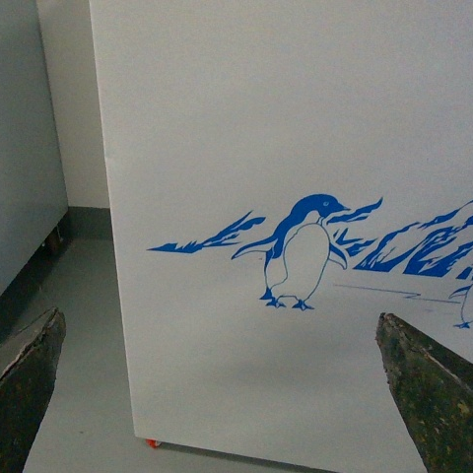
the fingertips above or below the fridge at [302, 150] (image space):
below
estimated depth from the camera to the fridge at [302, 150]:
32cm
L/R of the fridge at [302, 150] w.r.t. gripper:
right
